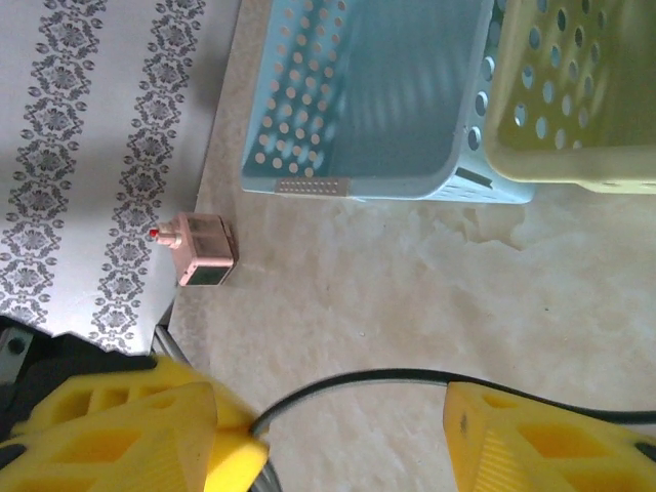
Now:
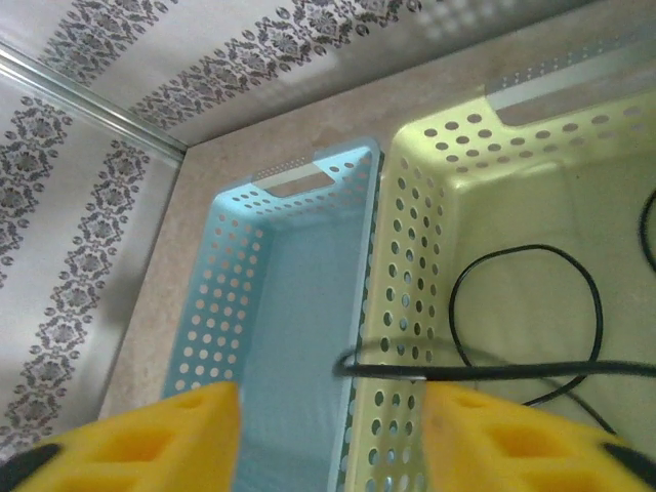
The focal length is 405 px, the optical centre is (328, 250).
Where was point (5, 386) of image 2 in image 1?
[116, 155]
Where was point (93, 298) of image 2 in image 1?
[183, 76]
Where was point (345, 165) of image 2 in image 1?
out of view
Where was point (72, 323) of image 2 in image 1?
[166, 100]
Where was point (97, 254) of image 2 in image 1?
[182, 27]
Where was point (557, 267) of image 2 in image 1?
out of view
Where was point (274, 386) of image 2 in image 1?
[382, 74]
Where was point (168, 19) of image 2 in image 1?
out of view
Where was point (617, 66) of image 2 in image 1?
out of view
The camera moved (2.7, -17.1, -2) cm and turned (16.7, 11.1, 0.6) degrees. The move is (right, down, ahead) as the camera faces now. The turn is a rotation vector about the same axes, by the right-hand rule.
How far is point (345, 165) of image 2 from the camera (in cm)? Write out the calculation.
Same point in image 1: out of view, so can't triangulate
Estimated depth ≈ 30.5 cm
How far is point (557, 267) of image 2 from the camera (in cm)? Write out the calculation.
Same point in image 1: out of view, so can't triangulate
Estimated depth ≈ 24.7 cm
